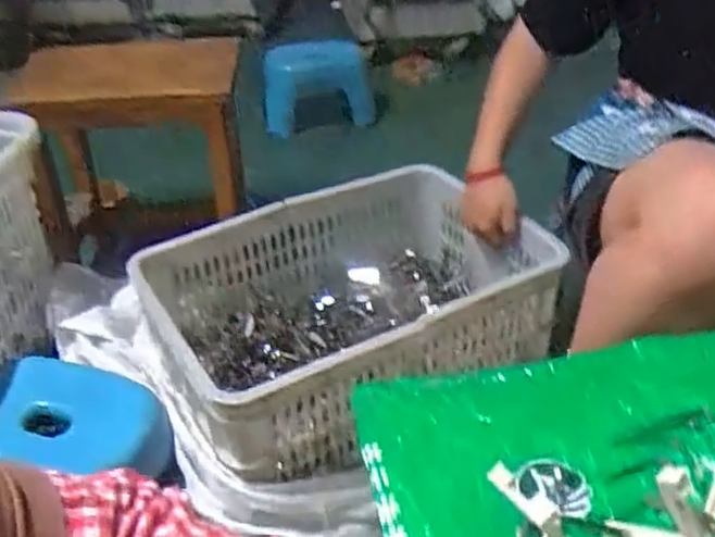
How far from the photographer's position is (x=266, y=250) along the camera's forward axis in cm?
110.9

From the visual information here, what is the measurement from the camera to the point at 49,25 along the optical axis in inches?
93.35

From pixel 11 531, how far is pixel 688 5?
1.081 meters

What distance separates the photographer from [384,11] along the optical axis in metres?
1.927

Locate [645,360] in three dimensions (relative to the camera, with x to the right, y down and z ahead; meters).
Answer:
(0.248, 0.079, 0.632)

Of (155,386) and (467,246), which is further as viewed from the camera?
(467,246)

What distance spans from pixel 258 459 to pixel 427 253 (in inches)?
20.03

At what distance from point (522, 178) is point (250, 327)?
1.864 ft

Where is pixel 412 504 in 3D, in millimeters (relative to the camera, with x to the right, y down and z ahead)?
(39, 170, 529)

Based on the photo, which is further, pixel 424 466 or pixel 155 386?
pixel 155 386

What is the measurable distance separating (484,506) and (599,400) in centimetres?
14.0

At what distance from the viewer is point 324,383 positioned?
2.839 ft

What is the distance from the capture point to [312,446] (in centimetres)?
91.2

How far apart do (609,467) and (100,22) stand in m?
2.022

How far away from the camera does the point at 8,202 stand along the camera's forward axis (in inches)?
42.06

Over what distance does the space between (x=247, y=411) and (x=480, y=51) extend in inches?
55.18

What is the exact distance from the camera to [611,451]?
55.6 centimetres

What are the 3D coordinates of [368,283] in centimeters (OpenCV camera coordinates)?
(1.8, 2.3, 115.3)

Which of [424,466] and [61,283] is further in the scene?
[61,283]

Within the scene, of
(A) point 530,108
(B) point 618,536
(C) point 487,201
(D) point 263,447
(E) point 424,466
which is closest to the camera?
(B) point 618,536

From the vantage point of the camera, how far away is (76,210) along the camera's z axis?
135.7 centimetres

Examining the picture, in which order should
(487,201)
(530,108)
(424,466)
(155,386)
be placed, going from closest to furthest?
(424,466) < (155,386) < (487,201) < (530,108)

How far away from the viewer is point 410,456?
0.558 m
